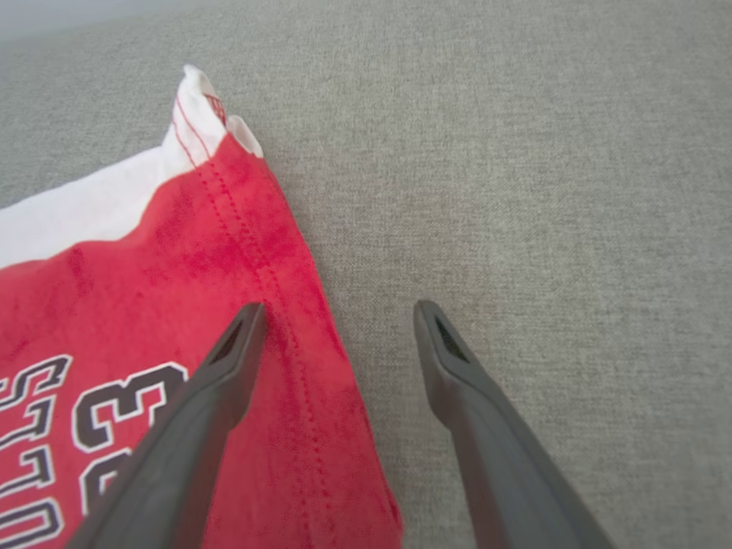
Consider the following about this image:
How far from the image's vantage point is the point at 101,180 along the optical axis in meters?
0.132

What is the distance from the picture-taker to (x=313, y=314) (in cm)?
10.7

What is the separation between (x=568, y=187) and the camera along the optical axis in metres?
0.127

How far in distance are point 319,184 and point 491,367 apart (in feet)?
0.272

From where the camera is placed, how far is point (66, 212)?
0.129 m

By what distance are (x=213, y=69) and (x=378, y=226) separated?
11.4cm

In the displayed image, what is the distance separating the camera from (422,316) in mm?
99

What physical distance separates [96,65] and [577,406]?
0.250m

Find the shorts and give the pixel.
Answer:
(55,305)

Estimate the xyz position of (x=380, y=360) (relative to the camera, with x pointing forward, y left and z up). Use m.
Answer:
(0.111, -0.004, -0.025)

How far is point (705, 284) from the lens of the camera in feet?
0.372

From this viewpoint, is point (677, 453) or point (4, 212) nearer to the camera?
point (677, 453)

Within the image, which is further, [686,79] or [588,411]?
[686,79]

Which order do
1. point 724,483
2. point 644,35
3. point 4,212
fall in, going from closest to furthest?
point 724,483 → point 4,212 → point 644,35

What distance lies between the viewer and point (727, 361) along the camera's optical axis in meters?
0.106

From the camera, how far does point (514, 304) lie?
0.114 m

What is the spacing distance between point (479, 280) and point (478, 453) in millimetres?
61

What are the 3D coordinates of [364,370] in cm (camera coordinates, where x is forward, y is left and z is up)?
(11.0, 0.1, -2.8)
